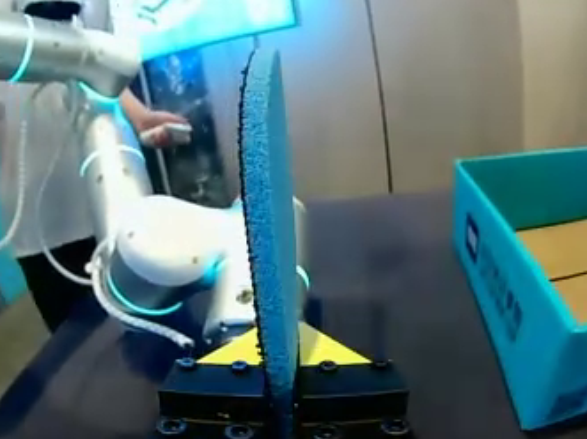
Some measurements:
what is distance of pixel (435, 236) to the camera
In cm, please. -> Measured from the camera, pixel (435, 236) is 60.9 centimetres away.
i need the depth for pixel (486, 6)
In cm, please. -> The depth of pixel (486, 6) is 117.1 centimetres.
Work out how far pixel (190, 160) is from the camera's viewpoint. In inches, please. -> Pixel (190, 160) lies at roughly 85.4 inches from the camera.
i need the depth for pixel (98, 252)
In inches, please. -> In camera coordinates, pixel (98, 252) has a depth of 16.6 inches.
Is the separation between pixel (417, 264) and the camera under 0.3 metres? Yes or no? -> no
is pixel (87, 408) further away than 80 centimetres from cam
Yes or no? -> no
